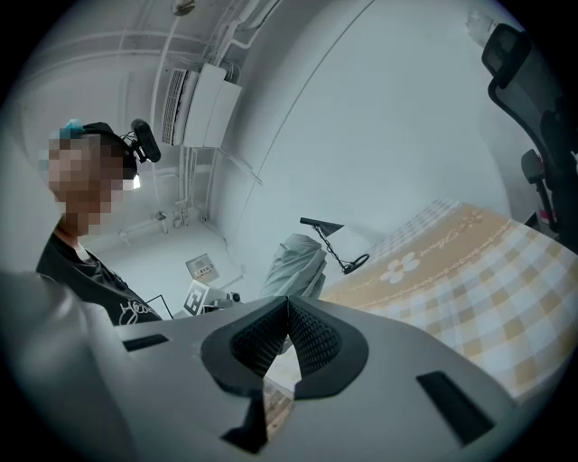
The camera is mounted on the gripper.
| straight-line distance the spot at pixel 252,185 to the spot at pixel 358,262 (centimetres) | 149 |
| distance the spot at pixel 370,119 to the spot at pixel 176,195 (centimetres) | 286 |
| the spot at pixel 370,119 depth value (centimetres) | 73 |
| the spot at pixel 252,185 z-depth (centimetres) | 169 |
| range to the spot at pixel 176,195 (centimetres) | 197 |
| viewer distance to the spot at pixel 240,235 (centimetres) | 226 |
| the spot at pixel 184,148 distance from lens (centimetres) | 147 |
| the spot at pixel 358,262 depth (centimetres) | 89 |
